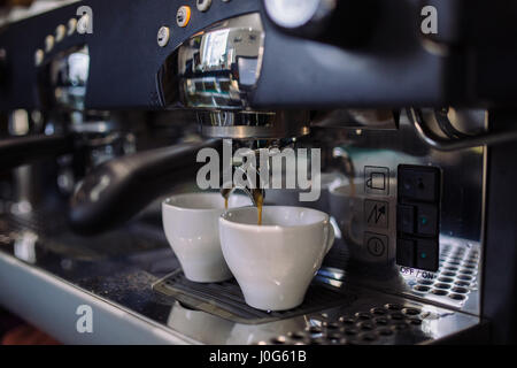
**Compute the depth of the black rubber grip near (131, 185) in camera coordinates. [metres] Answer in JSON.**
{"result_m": 0.621}

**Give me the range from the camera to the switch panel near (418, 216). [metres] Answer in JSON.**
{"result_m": 0.594}

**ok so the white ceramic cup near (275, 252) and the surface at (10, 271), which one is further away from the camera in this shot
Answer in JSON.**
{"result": "surface at (10, 271)"}

